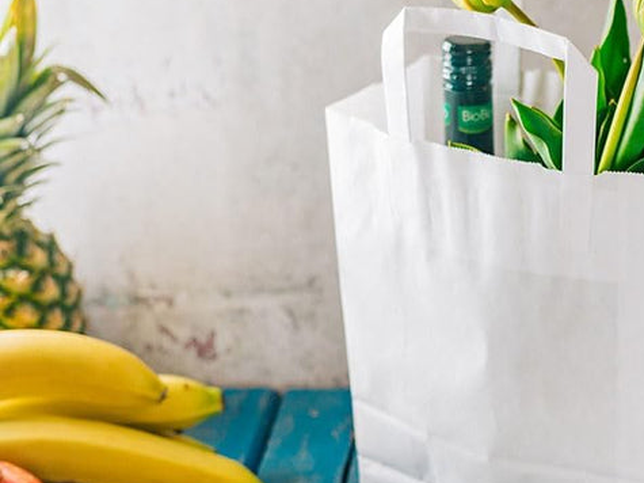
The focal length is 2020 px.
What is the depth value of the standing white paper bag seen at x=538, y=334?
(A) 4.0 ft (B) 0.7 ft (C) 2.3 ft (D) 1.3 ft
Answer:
(A) 4.0 ft
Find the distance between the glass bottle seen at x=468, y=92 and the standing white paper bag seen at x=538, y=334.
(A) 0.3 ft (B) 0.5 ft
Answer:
(B) 0.5 ft
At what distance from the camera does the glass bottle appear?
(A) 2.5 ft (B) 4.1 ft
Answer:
(B) 4.1 ft
